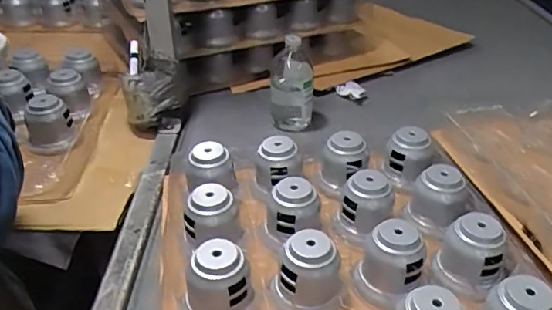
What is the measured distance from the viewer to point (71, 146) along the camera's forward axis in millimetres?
867

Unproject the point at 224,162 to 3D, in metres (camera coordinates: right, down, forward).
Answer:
(-0.075, 0.011, 0.707)

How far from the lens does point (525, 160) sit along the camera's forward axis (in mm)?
736

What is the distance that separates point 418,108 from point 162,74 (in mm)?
627

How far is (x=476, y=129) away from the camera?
815 mm

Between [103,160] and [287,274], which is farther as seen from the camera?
[103,160]

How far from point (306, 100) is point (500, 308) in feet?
1.668

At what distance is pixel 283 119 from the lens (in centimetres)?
94.8

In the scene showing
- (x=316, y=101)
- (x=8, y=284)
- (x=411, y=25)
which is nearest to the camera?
(x=8, y=284)

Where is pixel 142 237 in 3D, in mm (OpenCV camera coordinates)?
(-187, 116, 680)

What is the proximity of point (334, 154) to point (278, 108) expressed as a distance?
0.239 meters

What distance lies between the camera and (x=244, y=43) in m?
1.057

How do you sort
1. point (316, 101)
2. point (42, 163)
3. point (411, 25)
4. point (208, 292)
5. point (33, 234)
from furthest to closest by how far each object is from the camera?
point (411, 25) → point (316, 101) → point (42, 163) → point (33, 234) → point (208, 292)

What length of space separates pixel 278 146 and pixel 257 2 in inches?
18.19

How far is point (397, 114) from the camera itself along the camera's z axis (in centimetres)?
116.2

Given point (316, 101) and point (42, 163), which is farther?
point (316, 101)

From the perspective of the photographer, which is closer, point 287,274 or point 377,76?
point 287,274

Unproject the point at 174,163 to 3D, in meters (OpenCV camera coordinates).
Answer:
(-0.166, 0.013, 0.788)

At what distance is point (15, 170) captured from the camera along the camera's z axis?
1.535 ft

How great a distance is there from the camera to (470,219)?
59.3cm

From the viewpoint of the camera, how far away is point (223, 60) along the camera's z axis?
41.09 inches

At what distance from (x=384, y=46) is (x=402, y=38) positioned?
10.1 cm

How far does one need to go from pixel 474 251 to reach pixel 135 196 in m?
0.493
